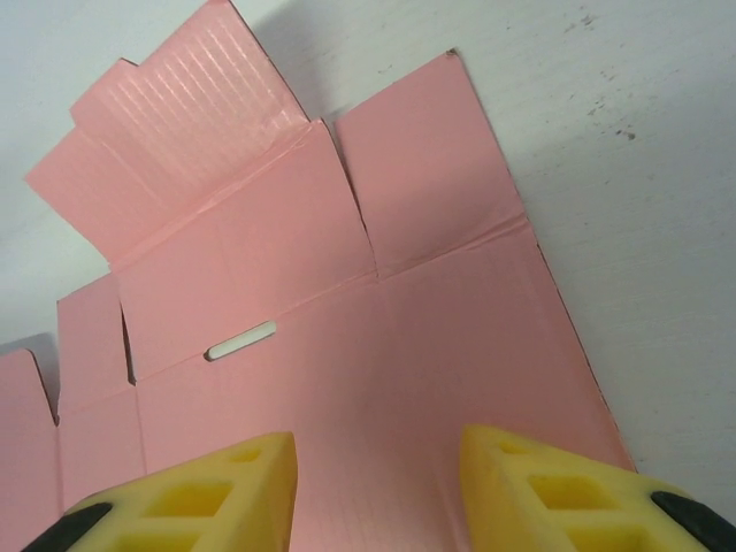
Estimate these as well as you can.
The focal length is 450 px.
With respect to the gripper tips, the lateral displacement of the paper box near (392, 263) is 0.4 cm to the right.
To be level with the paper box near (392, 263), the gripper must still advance 2.9 cm.
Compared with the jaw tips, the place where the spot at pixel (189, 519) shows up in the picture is lower.
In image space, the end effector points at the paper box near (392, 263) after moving up.
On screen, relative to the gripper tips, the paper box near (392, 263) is higher.
